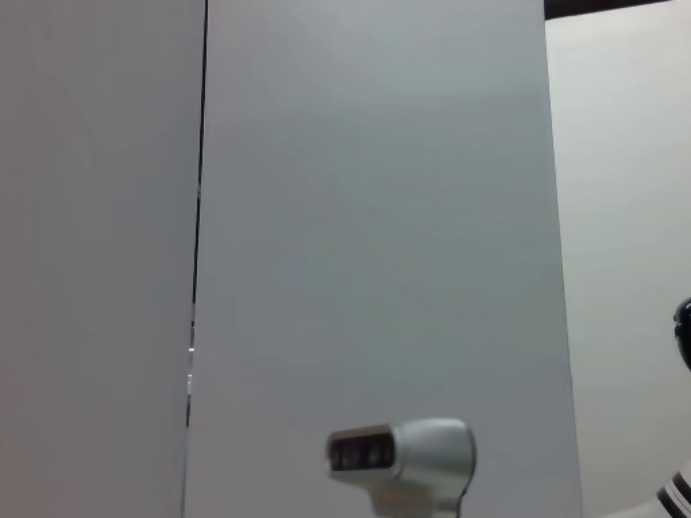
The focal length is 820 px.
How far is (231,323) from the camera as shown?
2.908ft

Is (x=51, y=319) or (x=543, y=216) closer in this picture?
(x=51, y=319)

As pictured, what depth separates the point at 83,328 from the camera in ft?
2.41

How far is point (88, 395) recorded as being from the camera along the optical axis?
0.73 metres

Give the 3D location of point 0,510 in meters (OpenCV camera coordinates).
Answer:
(-0.257, 0.188, 0.628)

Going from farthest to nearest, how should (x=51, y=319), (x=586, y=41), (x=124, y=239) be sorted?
(x=586, y=41)
(x=124, y=239)
(x=51, y=319)

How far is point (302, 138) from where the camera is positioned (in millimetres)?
910

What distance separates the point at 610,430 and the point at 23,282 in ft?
6.69

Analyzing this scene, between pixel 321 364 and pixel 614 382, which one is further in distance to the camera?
pixel 614 382

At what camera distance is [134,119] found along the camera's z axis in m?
0.84

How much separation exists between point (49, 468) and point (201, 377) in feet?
0.74

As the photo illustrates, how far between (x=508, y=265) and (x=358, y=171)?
191 mm

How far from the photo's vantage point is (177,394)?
865 millimetres

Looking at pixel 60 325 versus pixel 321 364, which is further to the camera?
pixel 321 364

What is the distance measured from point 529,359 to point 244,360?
0.29 meters

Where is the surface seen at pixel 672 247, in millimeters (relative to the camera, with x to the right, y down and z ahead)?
(959, -34, 2412)

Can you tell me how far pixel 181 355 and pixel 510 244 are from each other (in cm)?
36.3

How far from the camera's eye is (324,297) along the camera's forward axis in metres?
0.86

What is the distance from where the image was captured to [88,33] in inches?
30.76

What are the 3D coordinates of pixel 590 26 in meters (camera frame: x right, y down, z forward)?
(0.801, -0.763, 2.684)

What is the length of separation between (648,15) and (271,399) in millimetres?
2290

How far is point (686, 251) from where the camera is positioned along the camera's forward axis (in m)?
2.40

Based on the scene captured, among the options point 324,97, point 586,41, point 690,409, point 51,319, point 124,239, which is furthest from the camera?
point 586,41
